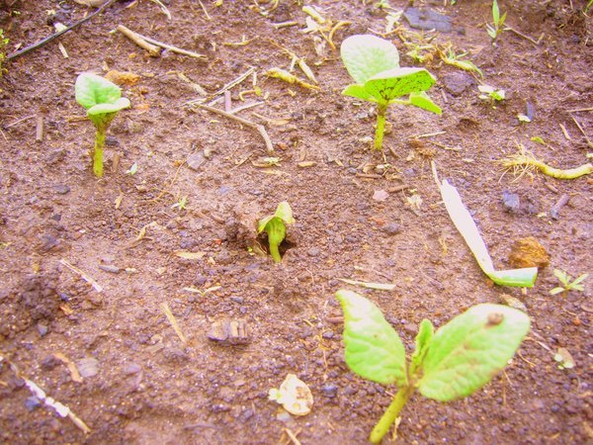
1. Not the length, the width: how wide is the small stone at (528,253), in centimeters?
Around 1.3 cm
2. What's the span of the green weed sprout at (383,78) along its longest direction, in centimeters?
Around 5.6 cm
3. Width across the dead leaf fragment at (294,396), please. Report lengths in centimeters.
Around 1.3 cm
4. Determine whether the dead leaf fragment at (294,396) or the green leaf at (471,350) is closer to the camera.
The green leaf
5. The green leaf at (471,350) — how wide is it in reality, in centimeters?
Around 2.3 cm
